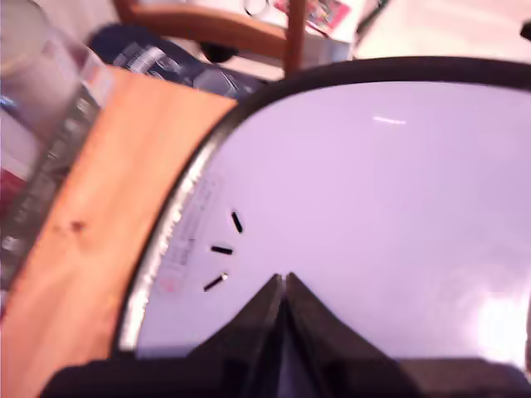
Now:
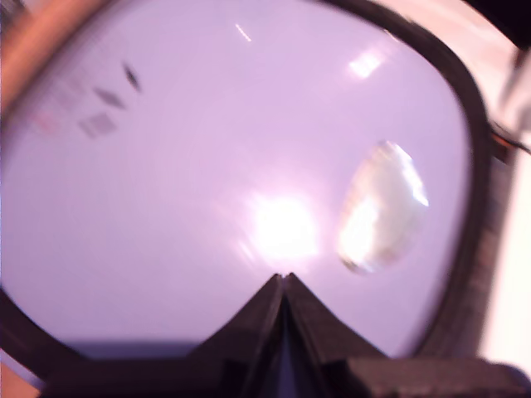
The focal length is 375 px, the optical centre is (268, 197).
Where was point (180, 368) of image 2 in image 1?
on the gripper
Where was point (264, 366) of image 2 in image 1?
on the gripper
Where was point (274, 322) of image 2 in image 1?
on the gripper
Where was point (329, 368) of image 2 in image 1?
on the gripper
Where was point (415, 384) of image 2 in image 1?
on the gripper
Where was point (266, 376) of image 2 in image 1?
on the gripper
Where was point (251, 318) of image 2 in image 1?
on the gripper
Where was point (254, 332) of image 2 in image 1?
on the gripper
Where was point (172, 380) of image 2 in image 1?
on the gripper
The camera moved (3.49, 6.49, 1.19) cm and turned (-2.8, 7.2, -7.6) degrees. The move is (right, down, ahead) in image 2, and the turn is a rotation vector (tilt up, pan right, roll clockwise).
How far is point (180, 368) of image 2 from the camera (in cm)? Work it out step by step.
In image 1: it moves with the camera, so can't triangulate
Depth ≈ 5.7 cm
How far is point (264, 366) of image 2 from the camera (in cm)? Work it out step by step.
In image 1: it moves with the camera, so can't triangulate
Depth ≈ 8.9 cm
